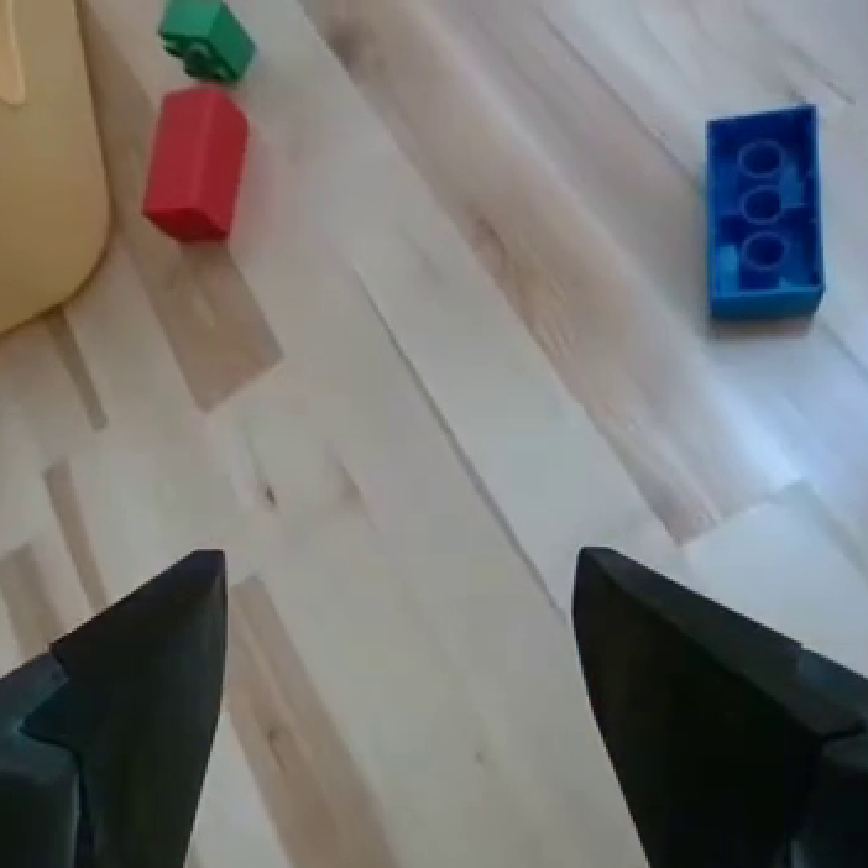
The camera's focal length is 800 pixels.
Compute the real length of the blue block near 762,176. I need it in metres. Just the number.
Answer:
0.068
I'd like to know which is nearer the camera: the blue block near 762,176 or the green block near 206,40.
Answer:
blue block
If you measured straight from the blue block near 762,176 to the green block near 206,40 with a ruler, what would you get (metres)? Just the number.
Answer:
0.244
